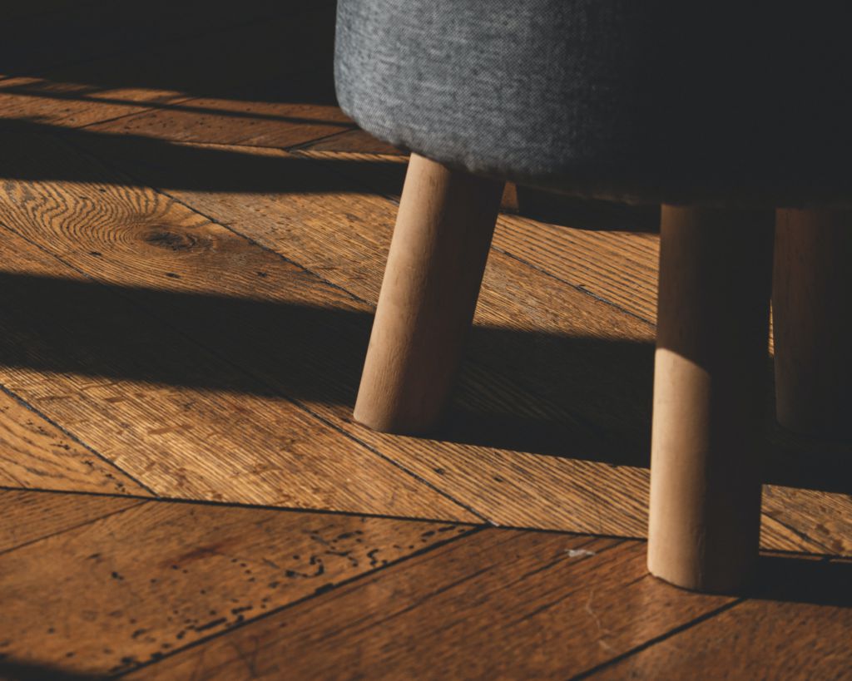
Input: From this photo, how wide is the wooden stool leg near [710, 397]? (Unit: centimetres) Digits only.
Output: 4.3
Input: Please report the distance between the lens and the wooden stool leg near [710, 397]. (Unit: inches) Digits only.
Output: 30.3
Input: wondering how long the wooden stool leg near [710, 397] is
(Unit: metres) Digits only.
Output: 0.150
